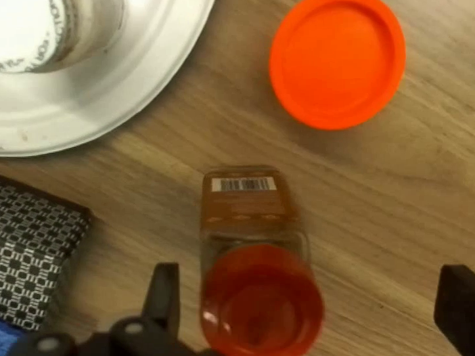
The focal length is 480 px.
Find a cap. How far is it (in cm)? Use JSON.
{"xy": [338, 56], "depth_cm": 18.4}
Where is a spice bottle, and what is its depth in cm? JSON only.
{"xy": [261, 311], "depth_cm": 16.5}
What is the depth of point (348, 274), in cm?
28.4
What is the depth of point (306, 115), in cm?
19.0
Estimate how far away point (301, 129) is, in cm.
24.9
